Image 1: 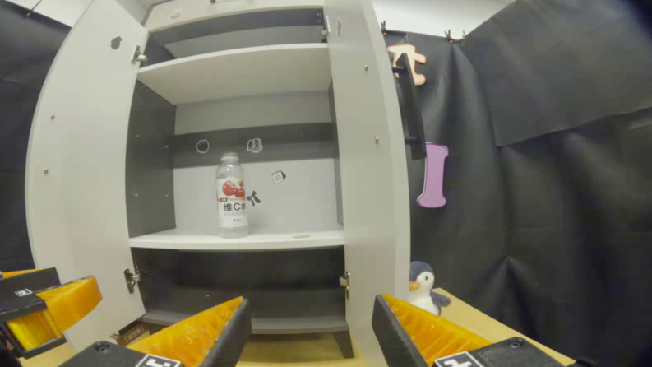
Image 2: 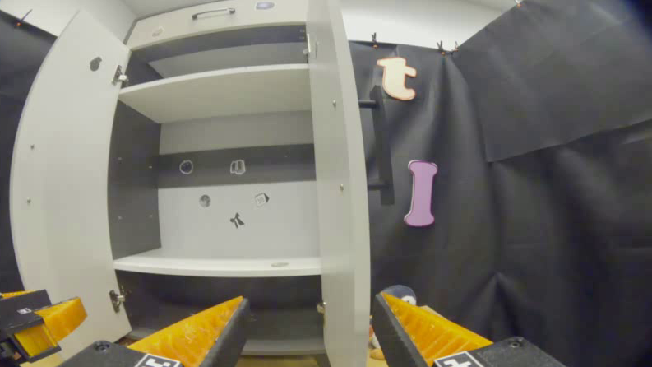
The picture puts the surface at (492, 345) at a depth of 6.8cm.
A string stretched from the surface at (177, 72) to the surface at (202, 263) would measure 64.0cm.
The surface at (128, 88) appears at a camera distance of 45.2cm.
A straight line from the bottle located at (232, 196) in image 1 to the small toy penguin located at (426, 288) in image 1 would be 55.4cm long.
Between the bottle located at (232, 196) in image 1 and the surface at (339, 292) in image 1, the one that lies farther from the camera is the surface at (339, 292) in image 1.
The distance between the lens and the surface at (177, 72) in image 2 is 65.3cm.
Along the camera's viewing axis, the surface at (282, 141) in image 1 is 79.2cm out.
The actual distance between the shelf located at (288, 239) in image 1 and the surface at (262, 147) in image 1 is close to 40.5cm.
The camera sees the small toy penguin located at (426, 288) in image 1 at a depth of 61.0cm.
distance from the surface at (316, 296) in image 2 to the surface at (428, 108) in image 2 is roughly 98.9cm
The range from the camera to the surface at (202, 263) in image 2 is 51.4cm.
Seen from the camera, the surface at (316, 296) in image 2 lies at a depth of 77.1cm.
